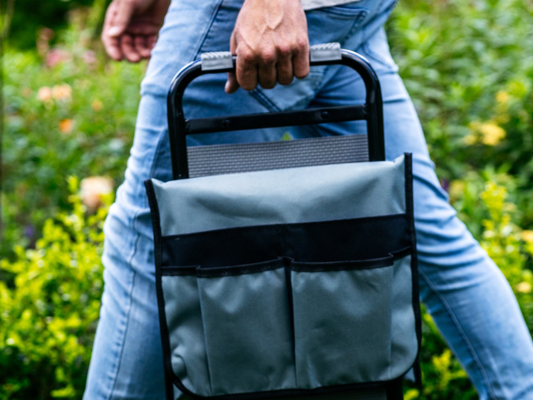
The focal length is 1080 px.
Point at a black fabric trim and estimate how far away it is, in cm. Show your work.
Position in the image: (286, 243)
Endpoints: (163, 254), (409, 234)
Size in pixels = √((409 − 163)² + (254 − 234)²) = 247 px
Actual size ≈ 30.1 cm
Distance from the camera = focal length × actual size / size in pixels = 1080 × 30.1 / 247 = 131.6 cm
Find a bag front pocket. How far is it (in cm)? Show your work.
Position in the image: (246, 327)
Endpoints: (239, 267), (255, 392)
Size in pixels = √((255 − 239)² + (392 − 267)²) = 126 px
Actual size ≈ 15.3 cm
Distance from the camera = focal length × actual size / size in pixels = 1080 × 15.3 / 126 = 131.1 cm
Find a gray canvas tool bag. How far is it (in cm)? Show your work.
Position in the image: (287, 278)
Endpoints: (161, 300), (411, 255)
Size in pixels = √((411 − 161)² + (300 − 255)²) = 254 px
Actual size ≈ 30.9 cm
Distance from the camera = focal length × actual size / size in pixels = 1080 × 30.9 / 254 = 131.4 cm
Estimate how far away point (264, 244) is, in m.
1.317
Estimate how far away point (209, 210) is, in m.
1.302
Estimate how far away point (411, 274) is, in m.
1.341
